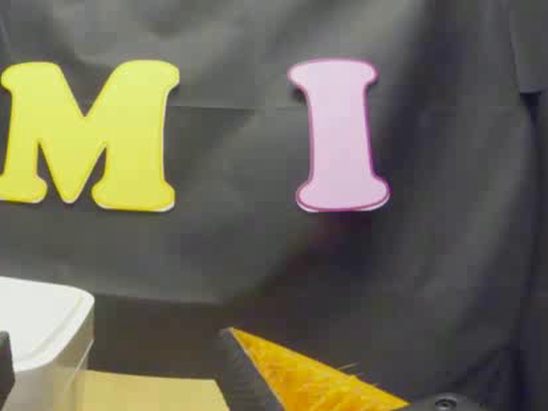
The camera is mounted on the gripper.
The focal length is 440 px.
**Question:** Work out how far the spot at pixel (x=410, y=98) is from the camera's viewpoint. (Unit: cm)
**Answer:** roughly 74.3 cm

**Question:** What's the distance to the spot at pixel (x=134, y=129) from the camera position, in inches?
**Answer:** roughly 27.8 in

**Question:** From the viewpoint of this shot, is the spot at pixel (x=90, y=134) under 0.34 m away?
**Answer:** no

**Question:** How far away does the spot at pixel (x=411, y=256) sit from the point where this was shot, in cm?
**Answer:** roughly 76.7 cm

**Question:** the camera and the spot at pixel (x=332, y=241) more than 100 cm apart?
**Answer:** no

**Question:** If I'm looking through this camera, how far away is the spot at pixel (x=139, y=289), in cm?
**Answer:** roughly 70.8 cm

